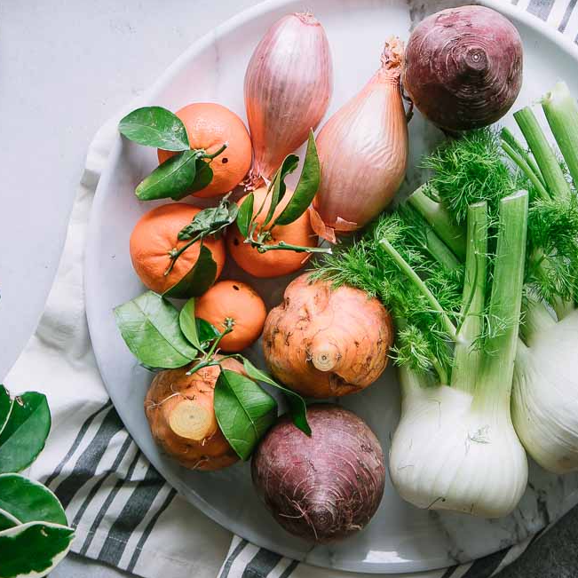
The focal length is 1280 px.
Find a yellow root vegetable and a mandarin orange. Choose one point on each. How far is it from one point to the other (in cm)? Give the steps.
Yellow root vegetable: at (327, 338), depth ≈ 66.0 cm
Mandarin orange: at (212, 140), depth ≈ 69.6 cm
Offset across the image ≈ 11.8 cm
Depth offset = 69.6 - 66.0 = 3.6 cm
Straight-line distance = √(offset across the image² + depth offset²) = √(11.8² + 3.6²) = 12.3 cm
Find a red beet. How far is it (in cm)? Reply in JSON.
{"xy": [320, 474], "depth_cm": 66.1}
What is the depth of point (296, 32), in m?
0.712
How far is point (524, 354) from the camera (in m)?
0.699
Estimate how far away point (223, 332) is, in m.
0.686
